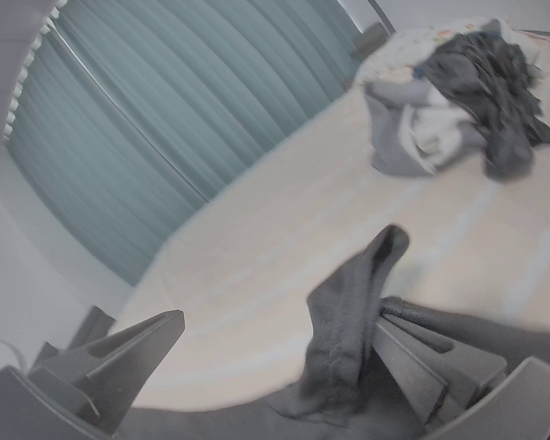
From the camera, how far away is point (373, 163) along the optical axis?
11.18 inches

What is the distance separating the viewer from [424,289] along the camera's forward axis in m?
0.123

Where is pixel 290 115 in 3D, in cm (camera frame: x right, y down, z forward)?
(11.2, -73.0, 121.6)

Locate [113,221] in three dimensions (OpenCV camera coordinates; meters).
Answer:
(-1.607, 0.018, 1.492)

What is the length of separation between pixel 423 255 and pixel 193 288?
44.7cm

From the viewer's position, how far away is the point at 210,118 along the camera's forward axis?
1.167 meters

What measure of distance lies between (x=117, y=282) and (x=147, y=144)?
5.883 ft

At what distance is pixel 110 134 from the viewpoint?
3.639 ft

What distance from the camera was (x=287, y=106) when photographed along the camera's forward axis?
3.893 feet

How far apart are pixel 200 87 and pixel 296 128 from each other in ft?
2.403

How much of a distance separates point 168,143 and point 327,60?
1.308m

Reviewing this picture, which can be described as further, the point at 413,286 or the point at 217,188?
the point at 217,188

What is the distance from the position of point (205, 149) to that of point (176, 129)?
26.5 cm

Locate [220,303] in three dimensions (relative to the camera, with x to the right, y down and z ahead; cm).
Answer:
(-9.2, 14.3, 30.0)

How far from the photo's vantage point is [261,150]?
1310 mm

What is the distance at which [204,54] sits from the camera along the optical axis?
944 millimetres

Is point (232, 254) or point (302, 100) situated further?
point (302, 100)

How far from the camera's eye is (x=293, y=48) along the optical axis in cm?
99.4

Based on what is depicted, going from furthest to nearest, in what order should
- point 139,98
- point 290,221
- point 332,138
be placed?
point 139,98 > point 332,138 > point 290,221

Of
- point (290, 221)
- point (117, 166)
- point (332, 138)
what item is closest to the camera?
point (290, 221)

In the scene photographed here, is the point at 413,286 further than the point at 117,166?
No

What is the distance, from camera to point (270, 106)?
117.3 centimetres

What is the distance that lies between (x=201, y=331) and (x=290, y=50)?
5.028 ft
